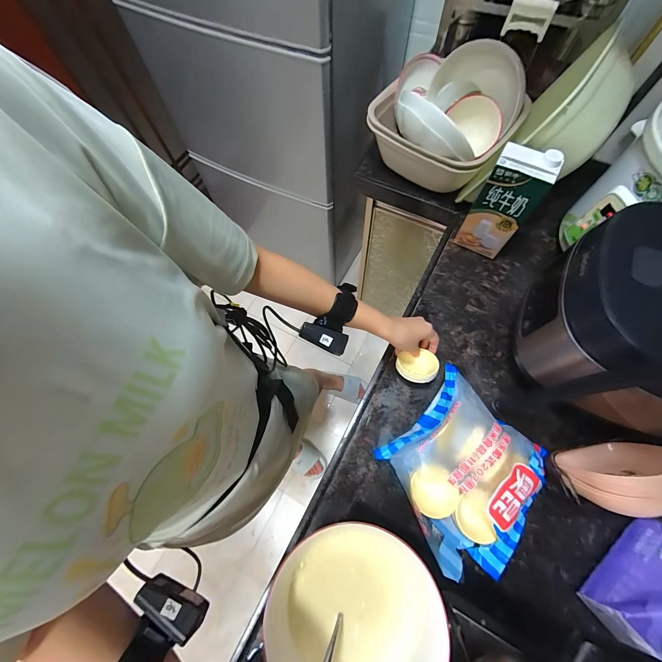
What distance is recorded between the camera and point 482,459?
418 millimetres

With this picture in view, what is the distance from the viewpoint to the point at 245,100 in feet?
2.344

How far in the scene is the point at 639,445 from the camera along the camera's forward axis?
43.5 centimetres

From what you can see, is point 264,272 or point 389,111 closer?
point 264,272

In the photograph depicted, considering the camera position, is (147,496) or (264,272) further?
(264,272)

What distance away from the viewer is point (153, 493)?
0.688ft

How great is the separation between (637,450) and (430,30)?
3.544 feet

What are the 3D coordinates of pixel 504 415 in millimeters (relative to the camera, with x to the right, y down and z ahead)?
(298, 145, 505)

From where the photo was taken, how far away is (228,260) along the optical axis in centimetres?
30.1

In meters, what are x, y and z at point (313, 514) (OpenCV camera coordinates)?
(-0.027, 0.289, 0.462)

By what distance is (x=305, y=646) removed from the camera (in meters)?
0.366

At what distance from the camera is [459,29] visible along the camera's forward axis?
2.070 ft

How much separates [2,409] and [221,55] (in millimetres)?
804

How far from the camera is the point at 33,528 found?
0.498 ft

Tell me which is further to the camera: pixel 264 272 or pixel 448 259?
pixel 448 259

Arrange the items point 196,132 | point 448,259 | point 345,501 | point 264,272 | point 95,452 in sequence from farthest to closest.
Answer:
point 196,132 → point 448,259 → point 345,501 → point 264,272 → point 95,452

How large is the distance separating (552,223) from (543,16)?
1.251ft

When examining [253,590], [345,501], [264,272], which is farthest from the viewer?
[253,590]

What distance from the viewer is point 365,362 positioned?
1.274 metres

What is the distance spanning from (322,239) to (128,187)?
80.6 cm

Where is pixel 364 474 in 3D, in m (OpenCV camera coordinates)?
(0.055, 0.235, 0.482)

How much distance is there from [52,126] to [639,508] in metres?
0.639

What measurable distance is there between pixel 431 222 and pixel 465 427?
492mm
